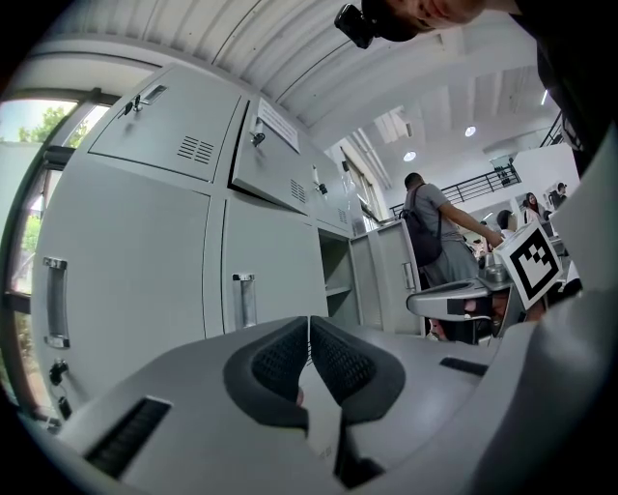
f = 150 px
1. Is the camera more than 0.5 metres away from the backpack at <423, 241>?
Yes.
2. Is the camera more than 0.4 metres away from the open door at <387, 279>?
Yes.
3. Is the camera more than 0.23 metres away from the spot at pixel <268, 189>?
Yes.
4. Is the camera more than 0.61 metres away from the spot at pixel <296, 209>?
No.
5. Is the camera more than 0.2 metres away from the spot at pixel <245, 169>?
Yes.
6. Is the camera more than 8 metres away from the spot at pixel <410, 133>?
No.
